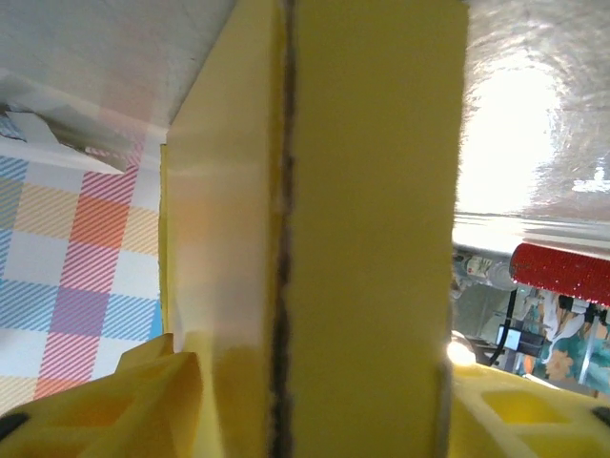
Tell me the distance between the camera and the spot at pixel column 465, row 120. (in cm) Number only.
10.0

Report the depth value at the spot at pixel column 189, row 430. (in cm) Number only.
8.6

Between the spot at pixel column 80, row 266 and the spot at pixel column 554, row 279, what's closest to the camera?
spot at pixel column 554, row 279

Please tell me the depth of the spot at pixel column 171, row 360 as seen from the camera. (in cm) Number only.
8.5

Relative to the camera, is the spot at pixel column 594, row 412 nearer than the spot at pixel column 87, row 281? Write 1 for yes and 0 for no.
1

Work out how far the spot at pixel column 465, row 120 is from the spot at pixel column 80, row 266. (in cm) Number only.
75.5

